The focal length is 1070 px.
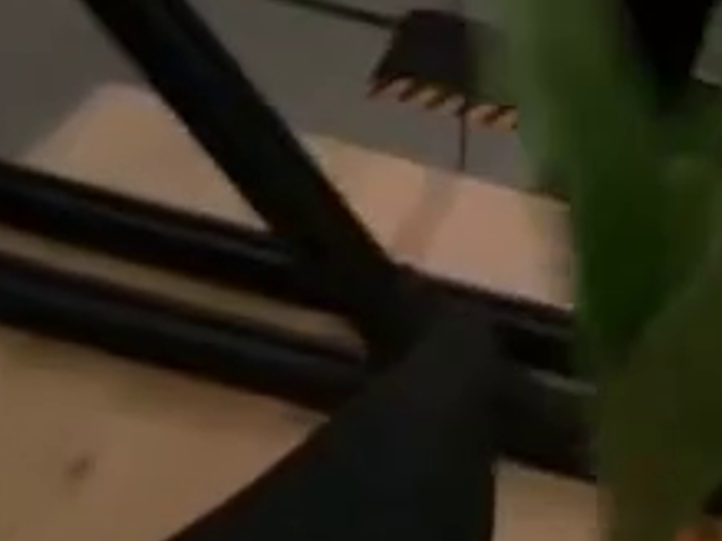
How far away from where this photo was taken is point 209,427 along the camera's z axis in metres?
0.394

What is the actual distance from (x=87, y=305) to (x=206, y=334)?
4.5 cm

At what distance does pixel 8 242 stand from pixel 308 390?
13.5cm

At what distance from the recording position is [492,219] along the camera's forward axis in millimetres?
505

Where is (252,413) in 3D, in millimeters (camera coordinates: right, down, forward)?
(-37, 51, 402)

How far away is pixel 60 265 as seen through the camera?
0.435 metres

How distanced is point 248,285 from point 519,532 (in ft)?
0.465

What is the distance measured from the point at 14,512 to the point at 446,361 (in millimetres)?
297

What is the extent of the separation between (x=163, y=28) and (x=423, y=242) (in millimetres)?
185

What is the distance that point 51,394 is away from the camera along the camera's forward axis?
0.398m

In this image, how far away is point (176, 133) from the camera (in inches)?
20.35

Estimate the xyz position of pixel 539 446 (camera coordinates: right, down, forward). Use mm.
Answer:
(67, 65, 400)

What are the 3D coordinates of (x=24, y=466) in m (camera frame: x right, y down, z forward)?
(-0.107, 0.062, 0.374)

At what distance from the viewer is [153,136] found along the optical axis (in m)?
0.511

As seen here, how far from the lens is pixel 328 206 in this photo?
1.228ft

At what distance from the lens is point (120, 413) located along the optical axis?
39.5cm

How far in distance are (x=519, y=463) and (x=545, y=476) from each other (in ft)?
0.035

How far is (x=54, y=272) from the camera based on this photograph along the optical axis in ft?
1.407
